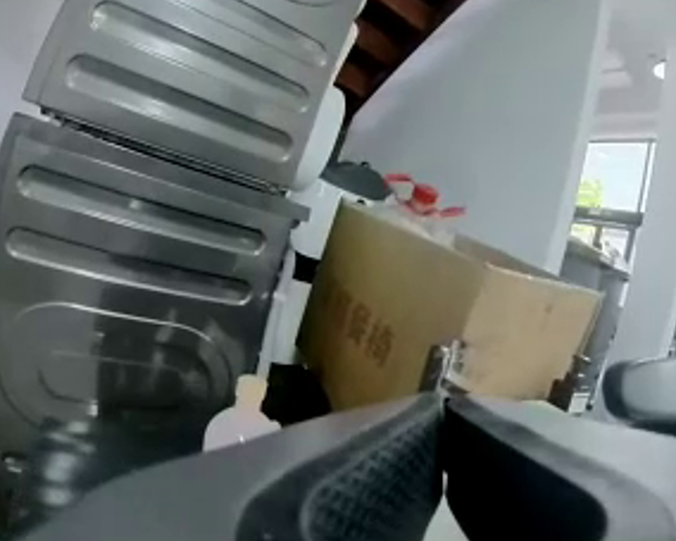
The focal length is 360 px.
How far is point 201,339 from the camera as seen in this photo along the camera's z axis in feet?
2.189

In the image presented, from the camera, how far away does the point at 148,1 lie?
1.570 ft

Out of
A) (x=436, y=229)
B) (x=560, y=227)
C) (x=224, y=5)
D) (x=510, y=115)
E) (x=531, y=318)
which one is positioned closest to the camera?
(x=224, y=5)

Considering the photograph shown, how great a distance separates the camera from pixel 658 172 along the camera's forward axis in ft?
4.195

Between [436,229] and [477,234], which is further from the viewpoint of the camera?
[477,234]

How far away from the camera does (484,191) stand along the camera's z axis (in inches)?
49.70

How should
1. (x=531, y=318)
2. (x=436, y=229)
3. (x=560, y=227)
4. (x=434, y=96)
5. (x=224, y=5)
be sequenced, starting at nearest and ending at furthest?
(x=224, y=5)
(x=531, y=318)
(x=436, y=229)
(x=560, y=227)
(x=434, y=96)

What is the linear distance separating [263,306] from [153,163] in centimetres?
31.3

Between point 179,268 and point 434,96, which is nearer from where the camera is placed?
point 179,268

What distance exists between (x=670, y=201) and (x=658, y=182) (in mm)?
126

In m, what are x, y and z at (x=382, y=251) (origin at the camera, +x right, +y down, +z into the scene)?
(0.092, -0.040, 0.762)

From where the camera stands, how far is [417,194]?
2.679ft

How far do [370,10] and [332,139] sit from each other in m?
1.351

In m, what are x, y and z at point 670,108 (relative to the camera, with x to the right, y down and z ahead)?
(1.683, -0.835, 1.218)

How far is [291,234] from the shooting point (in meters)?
0.711

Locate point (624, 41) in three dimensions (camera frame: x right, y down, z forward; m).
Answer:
(1.617, -1.357, 1.397)

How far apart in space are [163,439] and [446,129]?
1532 mm

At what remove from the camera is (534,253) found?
1.035 metres

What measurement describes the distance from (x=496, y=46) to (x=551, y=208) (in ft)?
2.905

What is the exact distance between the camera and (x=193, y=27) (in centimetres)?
52.0

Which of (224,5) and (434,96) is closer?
(224,5)

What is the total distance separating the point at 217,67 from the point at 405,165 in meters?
1.338

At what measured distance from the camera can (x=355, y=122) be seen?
7.797 feet
